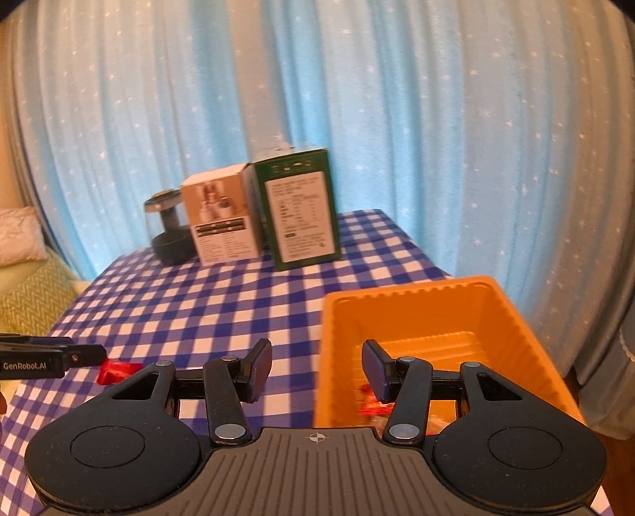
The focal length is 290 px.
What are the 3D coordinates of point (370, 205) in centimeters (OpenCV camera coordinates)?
(15.0, -19.2, 79.7)

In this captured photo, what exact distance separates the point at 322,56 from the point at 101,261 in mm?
1277

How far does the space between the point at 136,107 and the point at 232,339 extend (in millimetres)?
881

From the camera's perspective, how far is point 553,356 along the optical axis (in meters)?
0.94

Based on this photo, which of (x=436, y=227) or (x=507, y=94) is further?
(x=436, y=227)

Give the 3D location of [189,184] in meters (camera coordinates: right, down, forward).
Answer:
(-0.257, -0.182, 0.546)

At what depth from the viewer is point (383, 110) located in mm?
653

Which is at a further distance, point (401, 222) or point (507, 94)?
point (401, 222)

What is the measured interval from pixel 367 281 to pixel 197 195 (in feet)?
1.23

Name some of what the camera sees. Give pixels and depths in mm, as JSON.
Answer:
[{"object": "orange tray", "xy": [512, 318], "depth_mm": 264}]

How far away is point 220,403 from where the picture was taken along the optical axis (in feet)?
0.22

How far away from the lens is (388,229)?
2.145 ft

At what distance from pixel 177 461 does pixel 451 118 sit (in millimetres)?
838

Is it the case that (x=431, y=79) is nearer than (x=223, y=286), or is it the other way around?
(x=223, y=286)

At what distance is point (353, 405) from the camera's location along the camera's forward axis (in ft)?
0.92

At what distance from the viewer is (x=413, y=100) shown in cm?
67.6

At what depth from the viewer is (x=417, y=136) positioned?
2.377 feet

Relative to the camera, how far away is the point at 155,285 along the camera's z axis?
0.58m
